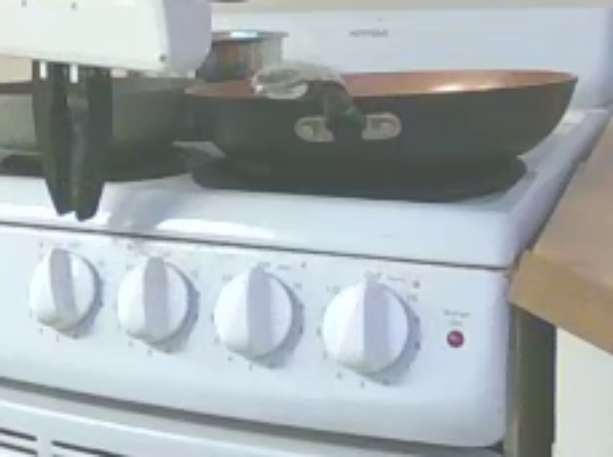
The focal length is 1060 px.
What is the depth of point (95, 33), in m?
0.622
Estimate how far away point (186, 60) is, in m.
0.598
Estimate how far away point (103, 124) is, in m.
0.662
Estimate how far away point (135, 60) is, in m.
0.605
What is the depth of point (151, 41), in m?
0.593
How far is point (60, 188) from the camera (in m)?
0.668
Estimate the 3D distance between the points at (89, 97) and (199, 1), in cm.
9.8
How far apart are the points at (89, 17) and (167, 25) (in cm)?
6.3
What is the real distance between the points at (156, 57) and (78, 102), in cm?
7.9
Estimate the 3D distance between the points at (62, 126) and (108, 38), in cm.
7.9
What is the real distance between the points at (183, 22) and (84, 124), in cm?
10.3
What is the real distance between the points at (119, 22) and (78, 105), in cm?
6.8
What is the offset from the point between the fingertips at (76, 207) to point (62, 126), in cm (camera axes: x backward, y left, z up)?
1.2, 0.7, 5.2
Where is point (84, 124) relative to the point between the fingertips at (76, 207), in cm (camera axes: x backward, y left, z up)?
2.7, -0.8, 5.4
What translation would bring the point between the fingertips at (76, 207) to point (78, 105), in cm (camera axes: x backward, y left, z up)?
2.8, -0.5, 6.5
